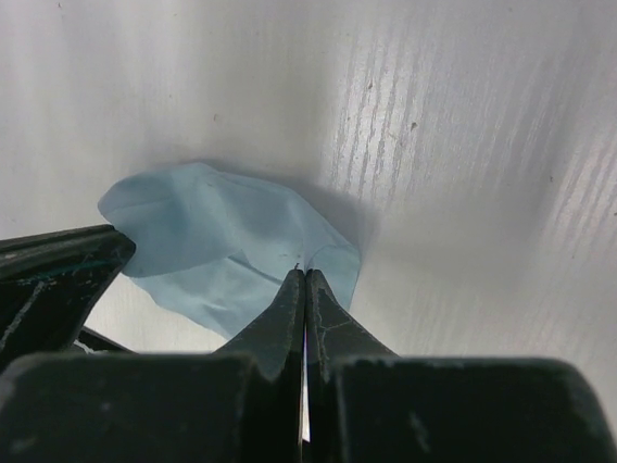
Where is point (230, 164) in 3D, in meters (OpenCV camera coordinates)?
(-0.034, -0.029, 0.185)

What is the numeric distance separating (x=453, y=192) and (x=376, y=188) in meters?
0.028

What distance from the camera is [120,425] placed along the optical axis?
0.031 metres

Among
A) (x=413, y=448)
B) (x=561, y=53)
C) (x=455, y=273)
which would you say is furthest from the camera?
(x=455, y=273)

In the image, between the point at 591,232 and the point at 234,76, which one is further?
the point at 234,76

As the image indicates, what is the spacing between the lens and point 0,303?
0.436 ft

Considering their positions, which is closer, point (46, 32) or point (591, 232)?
point (591, 232)

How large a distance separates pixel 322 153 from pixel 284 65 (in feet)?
0.118

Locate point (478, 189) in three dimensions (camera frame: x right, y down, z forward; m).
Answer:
(0.056, -0.014, 0.140)

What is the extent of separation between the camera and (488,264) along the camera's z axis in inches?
5.72

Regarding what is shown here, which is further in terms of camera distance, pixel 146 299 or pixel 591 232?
pixel 146 299

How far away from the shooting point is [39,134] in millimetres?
243

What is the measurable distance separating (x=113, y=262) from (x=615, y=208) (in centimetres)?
17.4

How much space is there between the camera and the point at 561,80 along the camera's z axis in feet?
0.395

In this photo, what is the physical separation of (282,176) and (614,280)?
0.120 metres

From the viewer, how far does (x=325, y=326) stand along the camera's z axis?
0.305 ft

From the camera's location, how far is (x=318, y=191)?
168 mm

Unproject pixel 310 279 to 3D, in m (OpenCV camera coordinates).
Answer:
(0.001, 0.015, 0.132)

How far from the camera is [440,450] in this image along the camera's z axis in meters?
0.030

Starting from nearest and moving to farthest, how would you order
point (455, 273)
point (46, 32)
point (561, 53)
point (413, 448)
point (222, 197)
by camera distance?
point (413, 448)
point (561, 53)
point (455, 273)
point (222, 197)
point (46, 32)

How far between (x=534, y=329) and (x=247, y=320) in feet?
0.405

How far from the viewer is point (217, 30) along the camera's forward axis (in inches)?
6.63

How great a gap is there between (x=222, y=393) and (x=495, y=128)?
127mm
